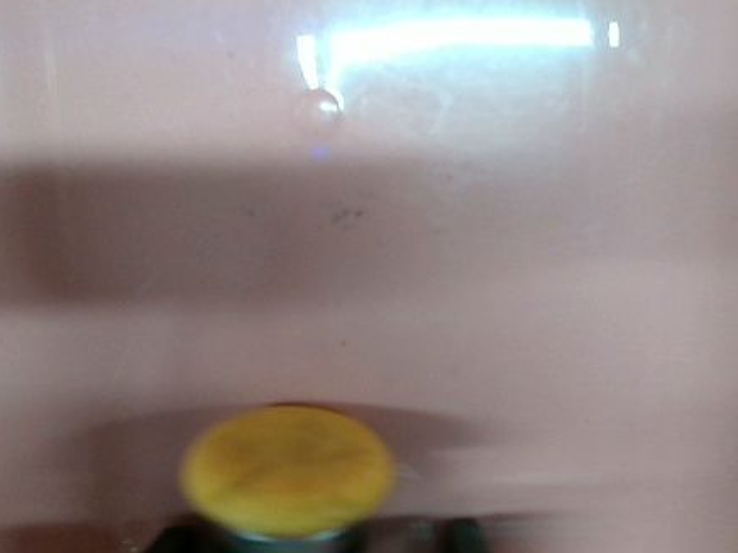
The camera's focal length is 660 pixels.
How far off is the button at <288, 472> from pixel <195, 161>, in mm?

63 millimetres

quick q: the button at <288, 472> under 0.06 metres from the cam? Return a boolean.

false

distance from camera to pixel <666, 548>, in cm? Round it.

15 centimetres

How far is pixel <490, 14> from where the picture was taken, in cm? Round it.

12 centimetres

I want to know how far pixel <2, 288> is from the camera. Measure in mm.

133 millimetres

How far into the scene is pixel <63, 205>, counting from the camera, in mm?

130 millimetres

